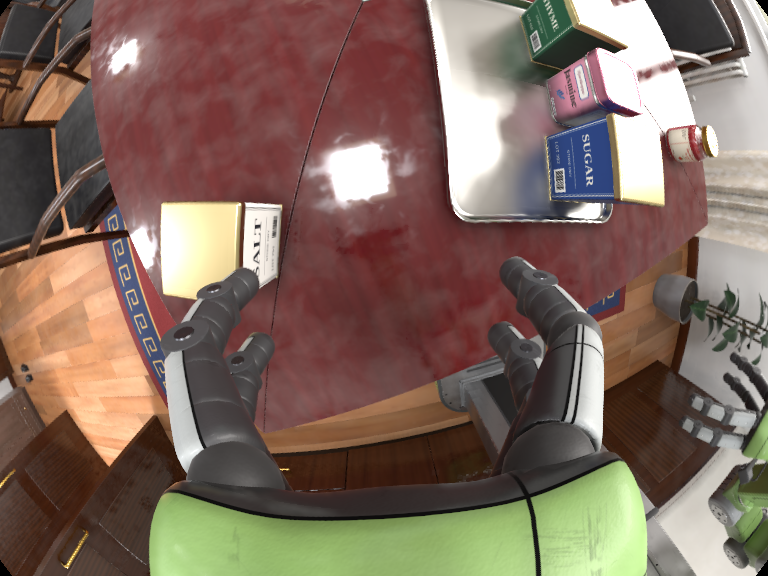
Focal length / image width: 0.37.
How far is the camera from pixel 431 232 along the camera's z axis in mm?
338

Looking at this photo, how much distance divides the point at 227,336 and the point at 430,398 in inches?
52.80

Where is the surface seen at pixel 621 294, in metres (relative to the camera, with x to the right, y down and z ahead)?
(1.347, 0.037, 1.213)

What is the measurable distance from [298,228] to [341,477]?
120.3 centimetres

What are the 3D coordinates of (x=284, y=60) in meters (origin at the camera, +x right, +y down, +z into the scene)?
(-0.129, -0.295, 0.269)

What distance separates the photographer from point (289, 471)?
1.128m

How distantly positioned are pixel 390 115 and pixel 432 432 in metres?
1.439

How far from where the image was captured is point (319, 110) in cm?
29.3

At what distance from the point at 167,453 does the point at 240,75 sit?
211.0 cm

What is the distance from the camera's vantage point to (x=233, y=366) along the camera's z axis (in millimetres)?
112

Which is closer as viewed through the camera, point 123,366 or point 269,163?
point 269,163

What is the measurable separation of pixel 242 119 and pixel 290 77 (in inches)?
3.21

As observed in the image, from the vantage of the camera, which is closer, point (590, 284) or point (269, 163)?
point (269, 163)

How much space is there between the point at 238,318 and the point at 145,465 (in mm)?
1950

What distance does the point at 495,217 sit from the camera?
330mm

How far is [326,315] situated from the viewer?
14.12 inches

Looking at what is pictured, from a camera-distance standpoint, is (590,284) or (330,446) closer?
(590,284)

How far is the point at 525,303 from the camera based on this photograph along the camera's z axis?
10.0cm

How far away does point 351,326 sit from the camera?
36.4cm

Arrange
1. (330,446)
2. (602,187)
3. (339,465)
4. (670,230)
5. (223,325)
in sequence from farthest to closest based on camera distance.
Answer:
(330,446) → (339,465) → (670,230) → (602,187) → (223,325)

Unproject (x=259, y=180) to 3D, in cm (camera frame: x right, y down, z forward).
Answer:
(-15.4, -13.3, 31.0)

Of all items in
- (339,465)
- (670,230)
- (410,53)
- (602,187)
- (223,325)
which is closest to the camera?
(223,325)

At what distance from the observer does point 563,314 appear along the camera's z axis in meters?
0.079
